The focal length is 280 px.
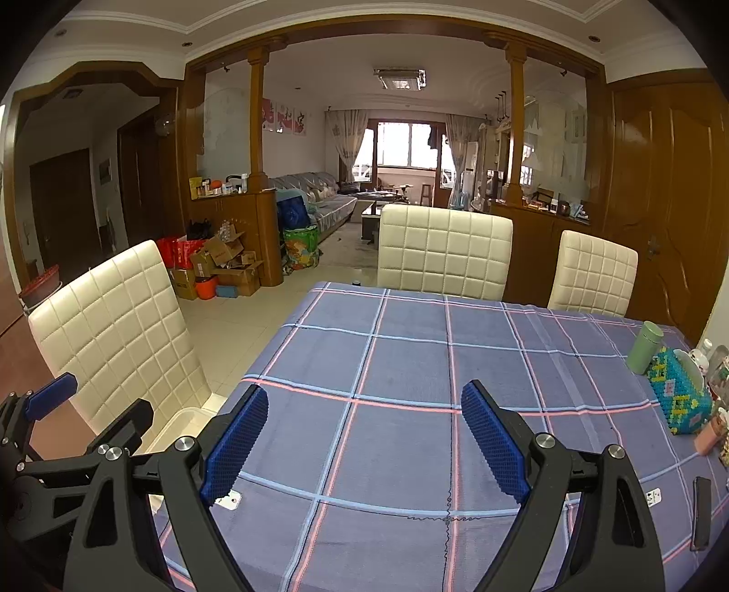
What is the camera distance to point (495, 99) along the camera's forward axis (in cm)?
312.4

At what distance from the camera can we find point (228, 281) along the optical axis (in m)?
2.233

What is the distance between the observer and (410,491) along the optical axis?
10.70 inches

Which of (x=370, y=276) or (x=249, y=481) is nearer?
(x=249, y=481)

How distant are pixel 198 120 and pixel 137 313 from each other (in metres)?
2.520

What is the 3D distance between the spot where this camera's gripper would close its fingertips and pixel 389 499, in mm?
224

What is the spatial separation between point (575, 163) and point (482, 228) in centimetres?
204.4

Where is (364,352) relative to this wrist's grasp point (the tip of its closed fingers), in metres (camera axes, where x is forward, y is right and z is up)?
(0.367, -0.002, -0.040)

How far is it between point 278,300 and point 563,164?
2.844m

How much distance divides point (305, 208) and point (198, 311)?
4.839 ft

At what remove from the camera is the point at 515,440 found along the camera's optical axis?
0.260 feet

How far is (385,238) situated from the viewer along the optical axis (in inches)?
30.73

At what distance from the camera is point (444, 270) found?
0.790m

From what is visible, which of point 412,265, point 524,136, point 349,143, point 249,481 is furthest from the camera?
point 349,143

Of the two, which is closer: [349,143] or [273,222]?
[273,222]

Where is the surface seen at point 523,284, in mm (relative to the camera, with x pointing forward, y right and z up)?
(1915, 1231, 192)

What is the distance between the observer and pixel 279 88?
3.101 metres

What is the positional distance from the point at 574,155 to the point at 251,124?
9.105ft

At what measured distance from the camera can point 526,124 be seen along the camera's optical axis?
1.604 meters

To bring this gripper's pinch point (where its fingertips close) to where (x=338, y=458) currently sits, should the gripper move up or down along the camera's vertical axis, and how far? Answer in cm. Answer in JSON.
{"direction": "down", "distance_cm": 14.8}

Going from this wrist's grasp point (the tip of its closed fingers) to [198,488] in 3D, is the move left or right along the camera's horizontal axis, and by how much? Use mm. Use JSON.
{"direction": "left", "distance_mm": 49}

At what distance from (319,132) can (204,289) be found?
14.138 feet

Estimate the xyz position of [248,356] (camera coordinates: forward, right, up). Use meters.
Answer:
(1.613, -0.713, -0.288)

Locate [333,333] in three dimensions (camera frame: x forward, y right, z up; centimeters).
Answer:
(54.7, -6.1, -4.6)

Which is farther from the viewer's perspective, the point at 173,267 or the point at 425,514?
the point at 173,267

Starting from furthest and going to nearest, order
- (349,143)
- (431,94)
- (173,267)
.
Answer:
(349,143) > (431,94) > (173,267)

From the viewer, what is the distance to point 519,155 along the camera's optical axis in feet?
5.212
